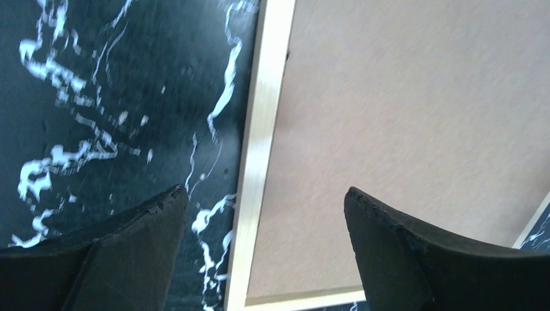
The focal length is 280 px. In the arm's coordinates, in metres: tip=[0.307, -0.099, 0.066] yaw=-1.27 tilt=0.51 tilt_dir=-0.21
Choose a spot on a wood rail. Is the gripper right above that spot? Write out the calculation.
Wood rail: at (259, 129)
Spot straight below the gripper: (248, 156)
Offset right in the picture: about 0.008 m
Offset up in the picture: about 0.019 m
Picture right, in the arm's axes = (cos(yaw), sin(yaw)) = (cos(-1.27), sin(-1.27)) = (0.296, -0.955)
Picture up, in the arm's axes = (-sin(yaw), cos(yaw)) = (0.955, 0.296)
Move = offset right * picture right + offset up * picture up = 0.008 * (0.296, -0.955) + 0.019 * (0.955, 0.296) = (0.021, -0.002) m
Target = tip + move = (0.307, -0.099) + (0.021, -0.002) = (0.328, -0.101) m
Distance to move = sqrt(0.021^2 + (-0.002)^2) = 0.021 m
Lined up (within 0.02 m)? 0.021 >= 0.02, so no
